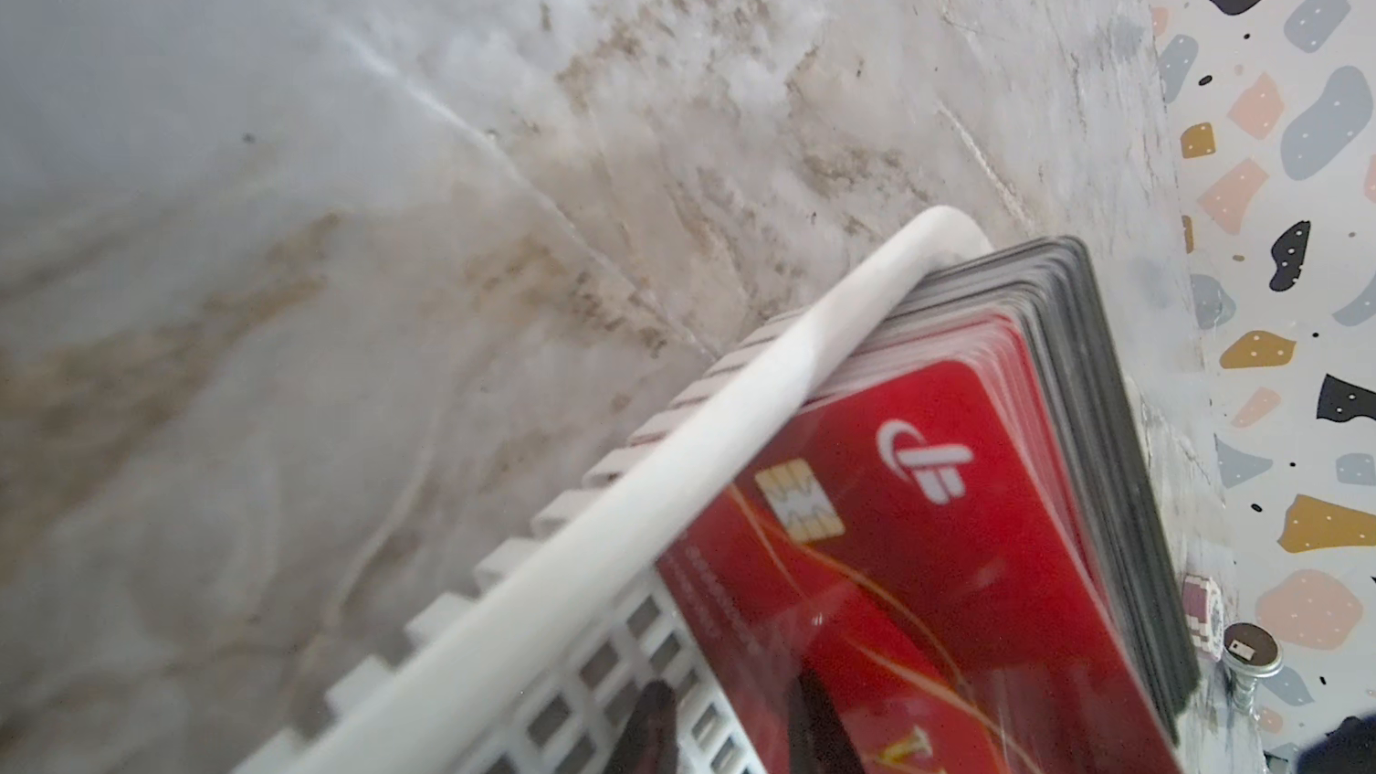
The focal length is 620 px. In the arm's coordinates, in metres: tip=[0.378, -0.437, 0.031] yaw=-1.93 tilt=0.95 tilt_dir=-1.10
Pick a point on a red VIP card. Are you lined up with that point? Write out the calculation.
Red VIP card: at (911, 534)
Where the gripper would land, going straight down: (691, 695)
Gap right in the image ≈ -0.003 m
Gap up in the image ≈ 0.027 m
Image right, in the arm's axes = (cos(yaw), sin(yaw)) = (cos(-1.93), sin(-1.93)) = (-0.352, -0.936)
Image up, in the arm's axes = (-sin(yaw), cos(yaw)) = (0.936, -0.352)
Move = gap right × image right + gap up × image up = -0.003 × (-0.352, -0.936) + 0.027 × (0.936, -0.352) = (0.026, -0.007) m
Target = tip + move = (0.378, -0.437) + (0.026, -0.007) = (0.404, -0.444) m
Distance to move = √(0.026² + (-0.007)²) = 0.027 m
Lined up (within 0.02 m)? 0.027 ≥ 0.02, so no
